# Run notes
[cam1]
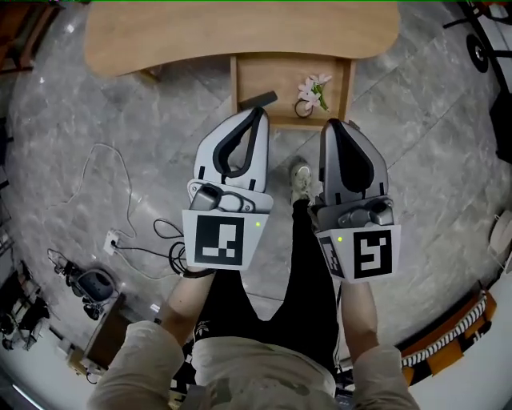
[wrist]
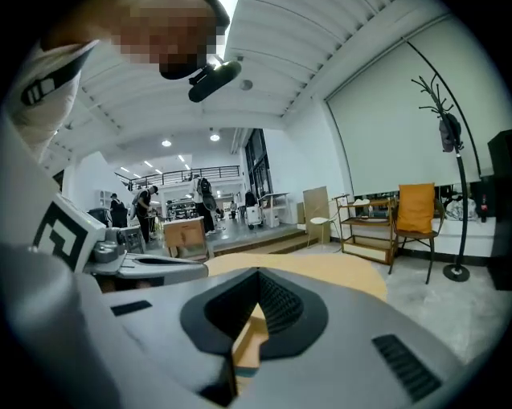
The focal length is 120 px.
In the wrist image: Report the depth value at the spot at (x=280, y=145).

Looking through the camera, the spot at (x=280, y=145) is about 10.2 ft away.

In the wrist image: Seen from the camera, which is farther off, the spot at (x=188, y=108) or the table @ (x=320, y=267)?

Of the spot at (x=188, y=108) and the table @ (x=320, y=267), the camera is farther from the spot at (x=188, y=108).

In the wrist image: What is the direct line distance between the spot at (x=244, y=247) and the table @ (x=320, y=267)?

A string stretched from the spot at (x=244, y=247) to the table @ (x=320, y=267) would measure 5.3 ft.

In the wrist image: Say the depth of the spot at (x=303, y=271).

The camera sees the spot at (x=303, y=271) at a depth of 1.8 ft.

